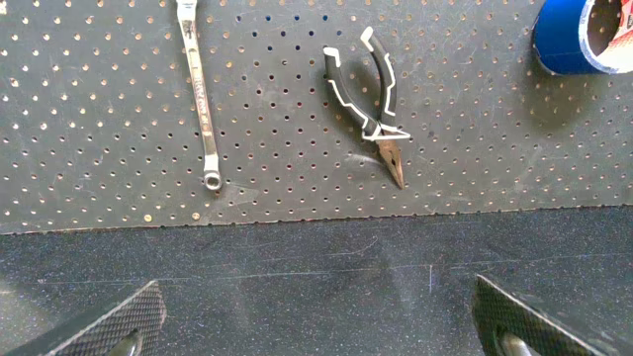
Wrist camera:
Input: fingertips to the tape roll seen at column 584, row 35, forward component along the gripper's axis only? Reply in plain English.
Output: Moving straight along its axis, the tool tip reaches the level of the tape roll seen at column 584, row 35 after 23.9 centimeters.
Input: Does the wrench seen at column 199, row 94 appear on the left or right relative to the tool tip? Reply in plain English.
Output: To reach the wrench seen at column 199, row 94, the hand has to go left.
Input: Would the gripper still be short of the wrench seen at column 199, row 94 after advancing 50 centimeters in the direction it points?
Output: no
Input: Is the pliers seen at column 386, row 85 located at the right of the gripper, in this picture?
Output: yes
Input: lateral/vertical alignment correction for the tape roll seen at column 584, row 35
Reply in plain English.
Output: Depth aside, aligning with the tape roll seen at column 584, row 35 needs a move of 21.7 centimeters to the right and 6.3 centimeters up.
